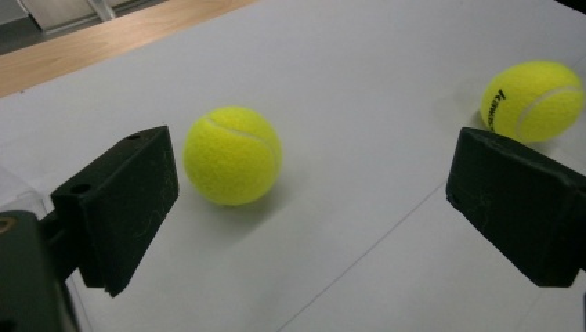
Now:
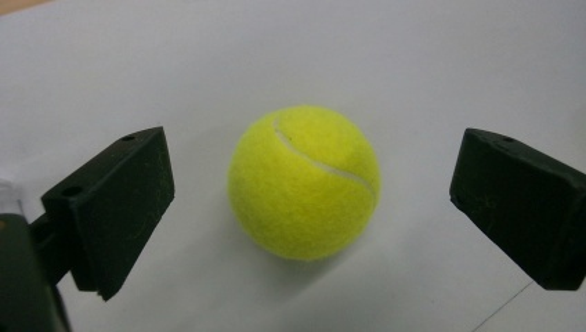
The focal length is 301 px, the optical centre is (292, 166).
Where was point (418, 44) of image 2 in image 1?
[321, 75]
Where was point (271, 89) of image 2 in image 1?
hidden
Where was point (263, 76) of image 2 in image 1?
[213, 106]
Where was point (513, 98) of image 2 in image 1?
[391, 101]
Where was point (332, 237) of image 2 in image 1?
[246, 175]
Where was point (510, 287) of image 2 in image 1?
[396, 219]
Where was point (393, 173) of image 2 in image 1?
[307, 156]
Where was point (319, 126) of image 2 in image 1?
[233, 112]
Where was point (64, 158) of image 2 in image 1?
[72, 171]
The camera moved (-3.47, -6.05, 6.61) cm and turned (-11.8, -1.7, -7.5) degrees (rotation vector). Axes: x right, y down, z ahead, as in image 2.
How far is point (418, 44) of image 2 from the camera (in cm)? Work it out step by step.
Match in image 1: (321, 75)
Lens distortion: small
With the camera's turn undone = (321, 75) rotated by (11.8, 1.7, 7.5) degrees = (350, 7)
Parallax in x = 350 - 418 = -68 px
Pixels from centre = 350 - 292 = 58 px
Depth = (focal length * move right - pixels from centre * move ahead) / parallax = (301 * (-3.47) - 58 * 6.61) / (-68) = (-1044.47 - 383.38) / (-68) = -1427.85 / (-68) = 21.0 cm
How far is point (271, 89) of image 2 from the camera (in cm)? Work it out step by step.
Match in image 1: hidden, so can't triangulate
Estimated depth: about 18.7 cm
